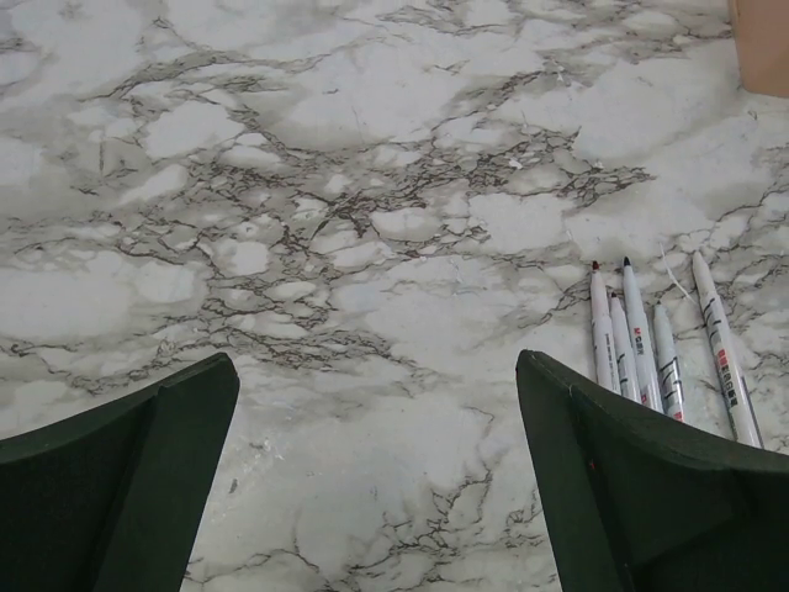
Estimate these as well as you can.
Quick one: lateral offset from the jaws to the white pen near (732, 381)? Something like 181 millimeters to the right.
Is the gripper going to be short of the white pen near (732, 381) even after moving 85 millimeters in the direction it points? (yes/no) no
